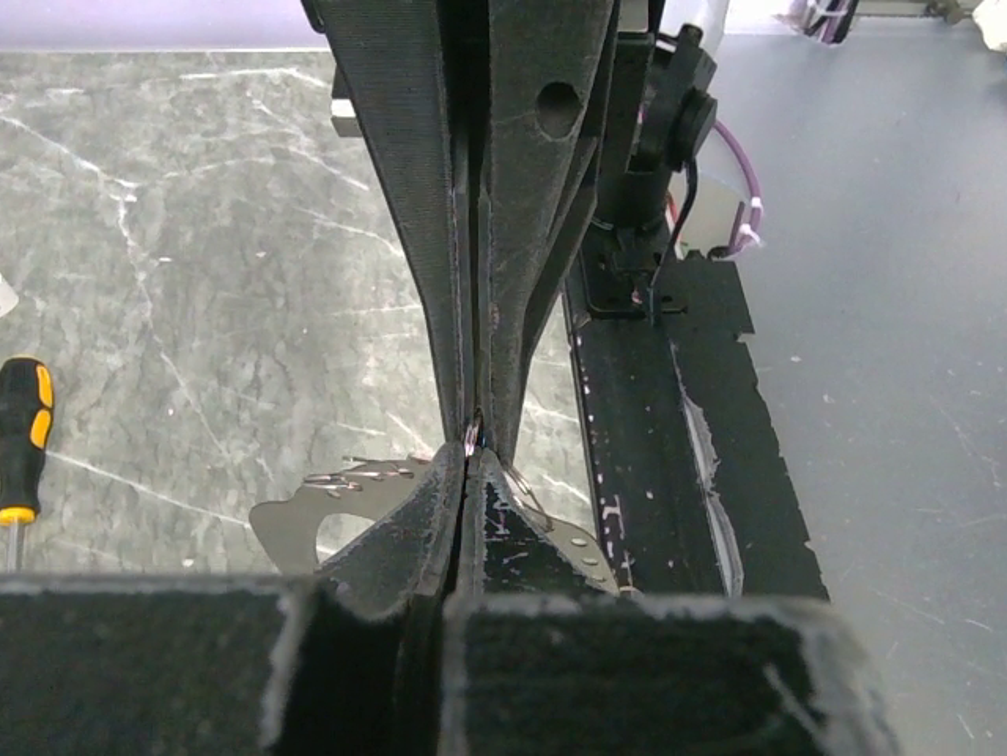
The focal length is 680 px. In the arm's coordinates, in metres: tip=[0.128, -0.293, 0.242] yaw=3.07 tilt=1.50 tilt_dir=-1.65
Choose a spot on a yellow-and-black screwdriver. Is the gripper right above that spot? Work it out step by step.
Yellow-and-black screwdriver: pixel (21, 394)
Going straight down, the gripper lands at: (479, 680)
Error right in the picture ≈ -0.265 m
Error up in the picture ≈ 0.141 m
Picture right, in the arm's axes = (cos(yaw), sin(yaw)) = (cos(3.07), sin(3.07)) = (-0.997, 0.072)
Picture up, in the arm's axes = (-sin(yaw), cos(yaw)) = (-0.072, -0.997)
Move = error right × picture right + error up × picture up = -0.265 × (-0.997, 0.072) + 0.141 × (-0.072, -0.997) = (0.254, -0.160) m
Target = tip + move = (0.128, -0.293) + (0.254, -0.160) = (0.382, -0.453) m
Distance to move = √(0.254² + (-0.160)²) = 0.300 m
Lined up (within 0.02 m)? 0.300 ≥ 0.02, so no
